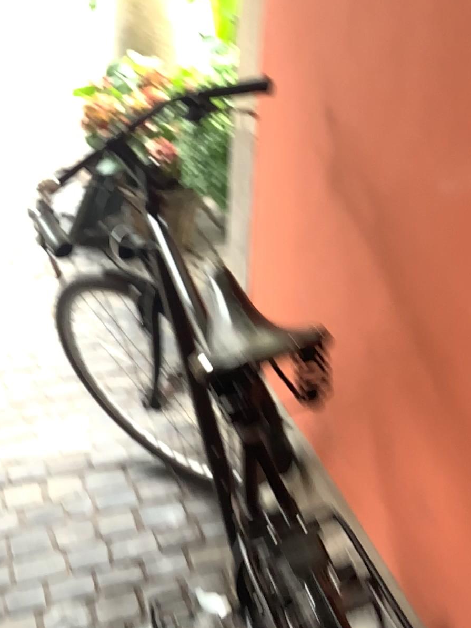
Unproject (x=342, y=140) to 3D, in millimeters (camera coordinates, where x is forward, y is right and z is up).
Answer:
(1562, 200, 324)

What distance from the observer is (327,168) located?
1.65m

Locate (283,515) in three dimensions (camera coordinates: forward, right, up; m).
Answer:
(1.11, 0.06, -0.26)

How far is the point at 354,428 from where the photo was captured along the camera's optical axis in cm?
166

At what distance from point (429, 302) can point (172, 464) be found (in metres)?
1.18

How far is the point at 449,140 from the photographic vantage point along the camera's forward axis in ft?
3.92

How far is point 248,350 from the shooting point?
0.95 meters

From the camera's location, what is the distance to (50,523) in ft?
7.06

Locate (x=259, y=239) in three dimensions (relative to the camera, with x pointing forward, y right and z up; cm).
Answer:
(208, 6, 18)

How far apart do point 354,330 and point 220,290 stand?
0.65 meters

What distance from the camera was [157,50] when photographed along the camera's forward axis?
144 inches

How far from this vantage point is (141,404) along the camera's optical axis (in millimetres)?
2549

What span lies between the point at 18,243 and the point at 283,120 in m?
2.18

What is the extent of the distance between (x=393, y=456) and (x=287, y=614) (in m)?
0.59

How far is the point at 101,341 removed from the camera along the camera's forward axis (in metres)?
2.65

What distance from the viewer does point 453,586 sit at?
1.34 metres
